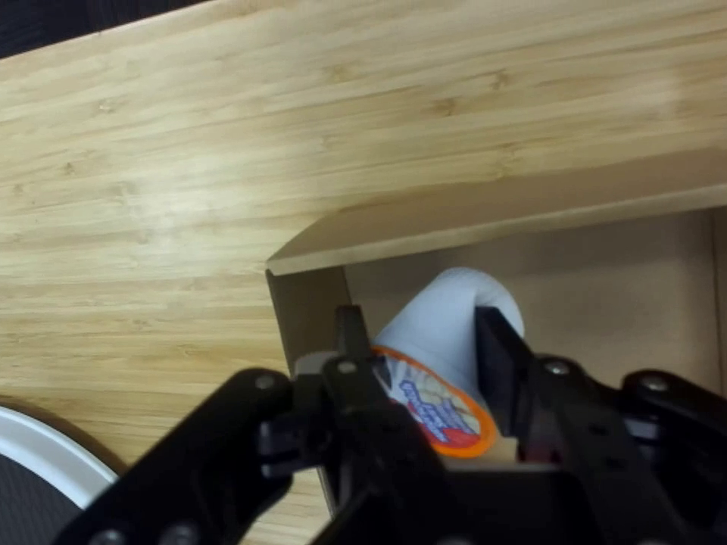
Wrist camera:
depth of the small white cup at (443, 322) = 0.17 metres.
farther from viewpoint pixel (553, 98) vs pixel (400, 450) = Pixel (553, 98).
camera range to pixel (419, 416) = 0.16 metres.
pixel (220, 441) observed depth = 0.10 metres.
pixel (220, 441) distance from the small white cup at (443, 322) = 0.09 metres.
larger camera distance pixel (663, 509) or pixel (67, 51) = Pixel (67, 51).
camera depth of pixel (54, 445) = 0.33 metres.
